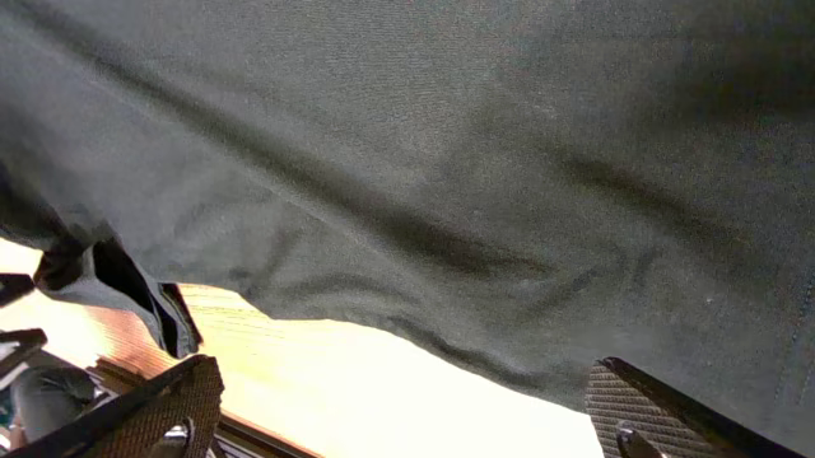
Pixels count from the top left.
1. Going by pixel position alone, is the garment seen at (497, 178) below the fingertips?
no
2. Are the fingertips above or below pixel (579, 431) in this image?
above
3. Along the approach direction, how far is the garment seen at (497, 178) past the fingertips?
~7.8 centimetres
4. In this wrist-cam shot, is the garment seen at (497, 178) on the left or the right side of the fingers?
right
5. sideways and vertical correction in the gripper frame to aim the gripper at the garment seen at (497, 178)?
right: 3.5 centimetres, up: 2.3 centimetres
